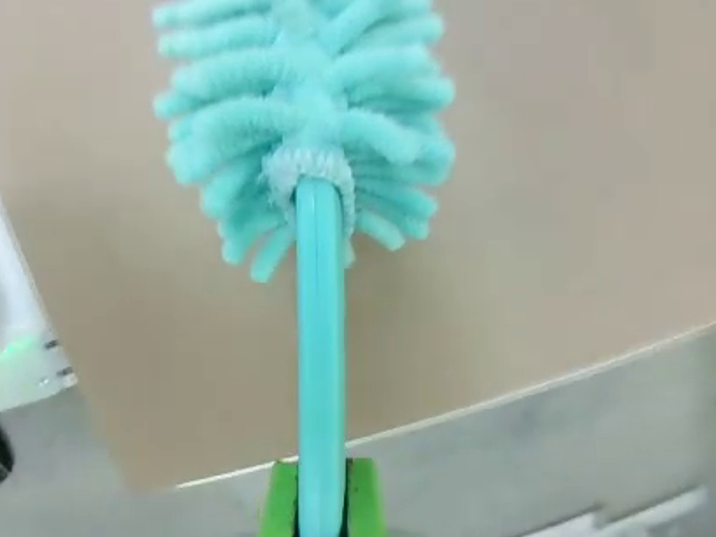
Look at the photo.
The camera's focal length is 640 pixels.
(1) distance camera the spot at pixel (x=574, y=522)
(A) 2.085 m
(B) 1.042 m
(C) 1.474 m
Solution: C
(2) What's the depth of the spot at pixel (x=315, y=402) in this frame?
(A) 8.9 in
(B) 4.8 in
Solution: B
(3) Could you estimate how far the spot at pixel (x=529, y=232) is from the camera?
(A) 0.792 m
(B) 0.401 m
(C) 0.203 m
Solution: B
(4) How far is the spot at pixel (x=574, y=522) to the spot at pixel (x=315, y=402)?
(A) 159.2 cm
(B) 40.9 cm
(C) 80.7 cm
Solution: A
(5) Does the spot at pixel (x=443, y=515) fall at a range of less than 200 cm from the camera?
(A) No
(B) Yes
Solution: B
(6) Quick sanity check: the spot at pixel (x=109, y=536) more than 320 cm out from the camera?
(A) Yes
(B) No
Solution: B
